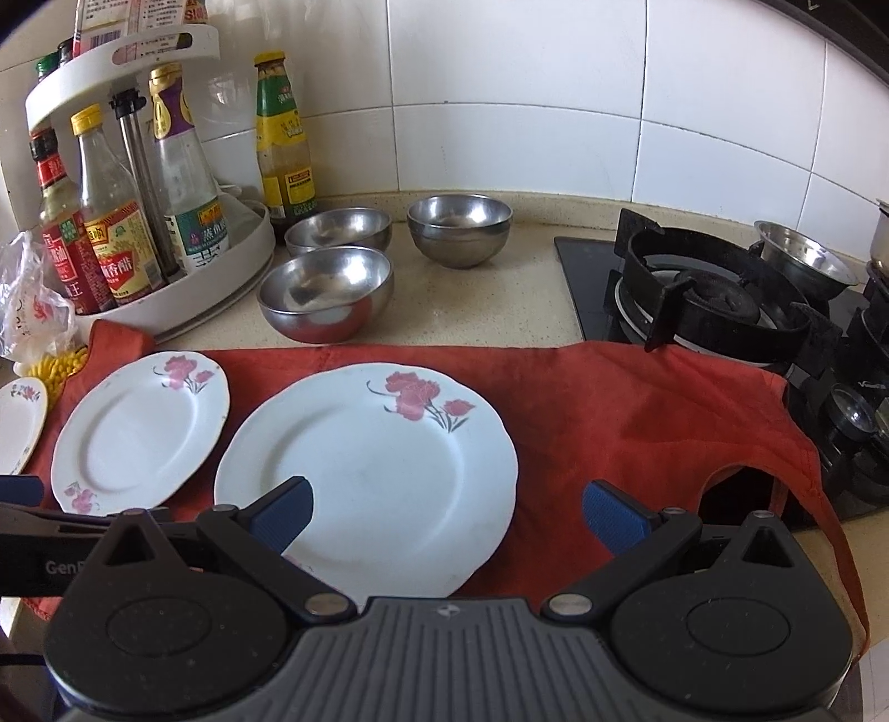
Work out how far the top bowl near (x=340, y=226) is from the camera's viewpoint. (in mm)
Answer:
approx. 434 millimetres
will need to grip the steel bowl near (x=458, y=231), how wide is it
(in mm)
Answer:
approx. 99 millimetres
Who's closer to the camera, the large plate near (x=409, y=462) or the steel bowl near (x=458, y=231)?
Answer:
the large plate
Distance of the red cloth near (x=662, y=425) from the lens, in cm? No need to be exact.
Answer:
approx. 23 centimetres
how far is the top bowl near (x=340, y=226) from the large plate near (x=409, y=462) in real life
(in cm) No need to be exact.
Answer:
approx. 31 centimetres
